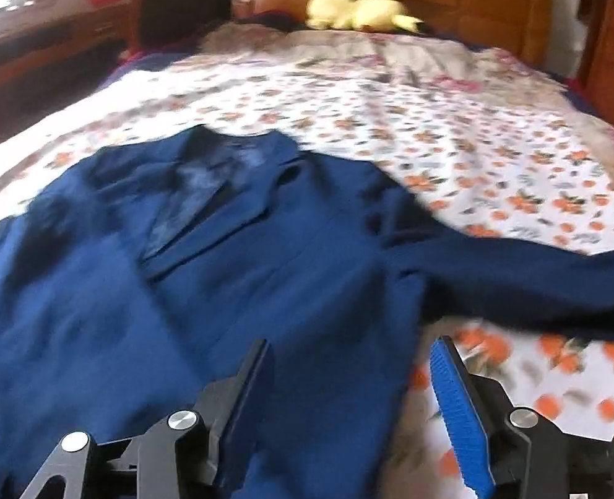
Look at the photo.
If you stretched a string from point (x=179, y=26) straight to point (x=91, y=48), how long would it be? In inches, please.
17.8 in.
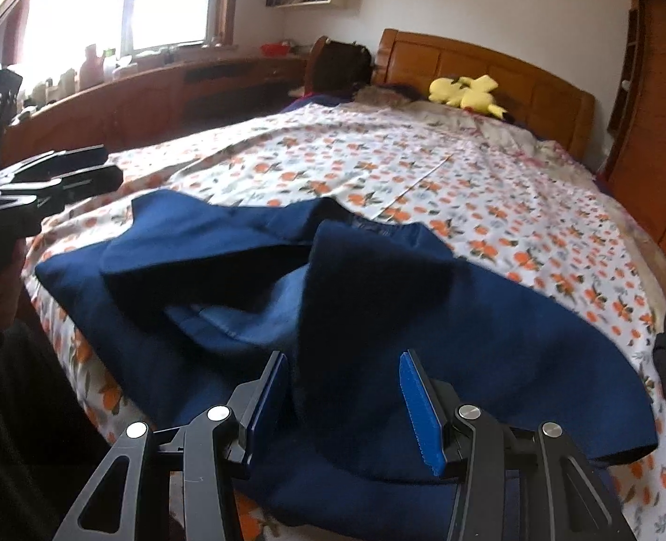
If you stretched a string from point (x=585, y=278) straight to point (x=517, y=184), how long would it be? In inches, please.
15.1 in.
